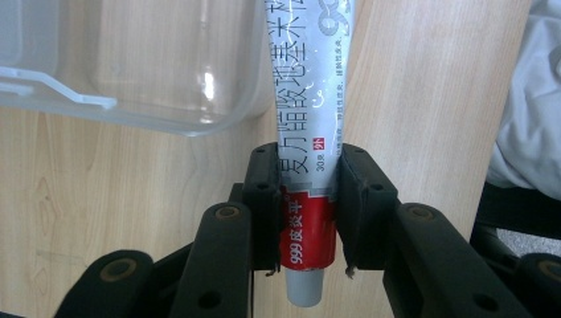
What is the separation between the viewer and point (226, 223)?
2.68 inches

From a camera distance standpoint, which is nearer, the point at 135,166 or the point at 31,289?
the point at 135,166

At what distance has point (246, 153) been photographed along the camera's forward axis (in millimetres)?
256

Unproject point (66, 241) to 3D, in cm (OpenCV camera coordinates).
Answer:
(-22.4, 8.6, 29.8)

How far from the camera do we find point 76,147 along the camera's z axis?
278 mm

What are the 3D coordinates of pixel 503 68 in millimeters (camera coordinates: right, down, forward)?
(170, -69, 217)

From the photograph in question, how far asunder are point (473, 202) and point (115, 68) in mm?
331

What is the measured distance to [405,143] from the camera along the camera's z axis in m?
0.235

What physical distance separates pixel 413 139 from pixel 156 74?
0.747ft

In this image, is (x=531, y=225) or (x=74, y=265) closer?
(x=74, y=265)

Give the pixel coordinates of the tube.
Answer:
(304, 133)

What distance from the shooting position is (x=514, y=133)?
0.254m

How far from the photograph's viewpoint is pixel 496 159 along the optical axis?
0.277 m

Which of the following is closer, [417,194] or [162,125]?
[417,194]

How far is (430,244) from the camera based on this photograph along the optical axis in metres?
0.061

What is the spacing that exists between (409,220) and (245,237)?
1.53 inches

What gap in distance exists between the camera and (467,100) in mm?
224

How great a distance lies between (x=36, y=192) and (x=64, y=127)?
0.078 metres
